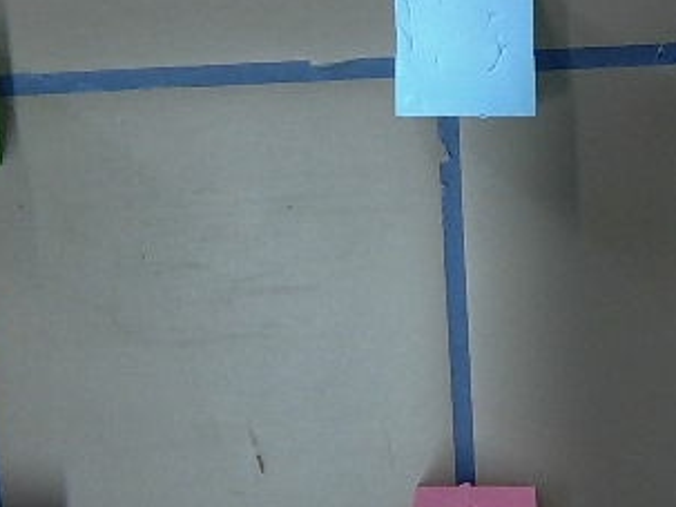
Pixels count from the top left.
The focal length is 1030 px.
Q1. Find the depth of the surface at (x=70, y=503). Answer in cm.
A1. Approx. 56.3 centimeters.

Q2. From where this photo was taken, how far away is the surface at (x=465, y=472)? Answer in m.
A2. Approx. 0.527 meters.

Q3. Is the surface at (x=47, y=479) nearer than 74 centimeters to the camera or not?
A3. Yes.

